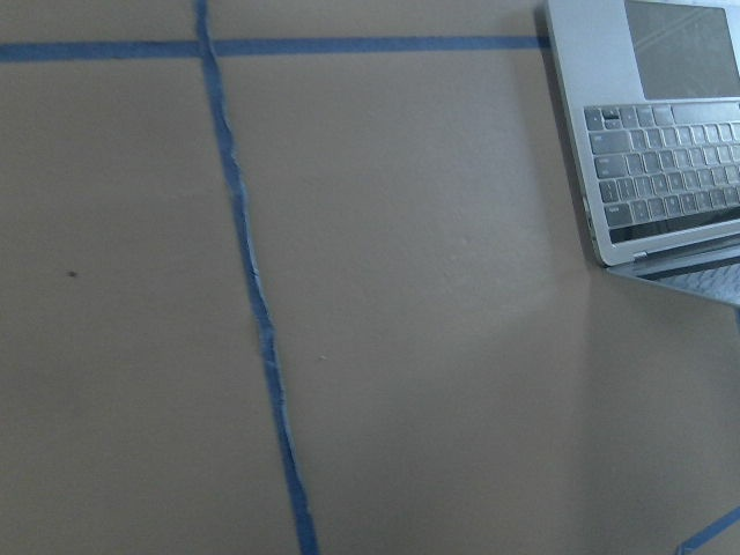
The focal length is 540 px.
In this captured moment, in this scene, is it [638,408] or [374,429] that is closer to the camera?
[374,429]

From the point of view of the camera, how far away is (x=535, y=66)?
1.313ft

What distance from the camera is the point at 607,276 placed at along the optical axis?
407 mm

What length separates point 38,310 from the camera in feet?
0.840

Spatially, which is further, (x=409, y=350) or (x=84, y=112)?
(x=409, y=350)

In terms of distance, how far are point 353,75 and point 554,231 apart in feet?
0.590

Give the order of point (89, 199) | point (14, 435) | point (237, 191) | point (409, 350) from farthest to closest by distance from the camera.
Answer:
point (409, 350) → point (237, 191) → point (89, 199) → point (14, 435)

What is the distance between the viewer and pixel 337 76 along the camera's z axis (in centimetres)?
33.3

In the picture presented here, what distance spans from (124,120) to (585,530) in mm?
390

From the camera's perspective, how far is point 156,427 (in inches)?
10.68

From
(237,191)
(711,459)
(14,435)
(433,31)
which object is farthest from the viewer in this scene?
(711,459)

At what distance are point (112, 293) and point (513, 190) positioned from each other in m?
0.265

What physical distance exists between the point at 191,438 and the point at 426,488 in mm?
143

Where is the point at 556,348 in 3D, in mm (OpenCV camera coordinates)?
(132, 48, 380)

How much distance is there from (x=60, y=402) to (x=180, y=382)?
55mm

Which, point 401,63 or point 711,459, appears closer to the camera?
point 401,63

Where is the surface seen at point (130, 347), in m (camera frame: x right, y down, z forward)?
(-0.121, 0.034, 0.270)

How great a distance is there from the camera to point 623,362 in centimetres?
40.4

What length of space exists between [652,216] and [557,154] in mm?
96

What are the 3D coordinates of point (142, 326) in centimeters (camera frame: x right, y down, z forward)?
(-11.6, 2.3, 27.4)

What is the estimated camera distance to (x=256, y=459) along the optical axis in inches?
11.38

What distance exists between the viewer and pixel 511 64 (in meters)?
0.391

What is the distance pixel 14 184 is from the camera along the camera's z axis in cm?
25.8
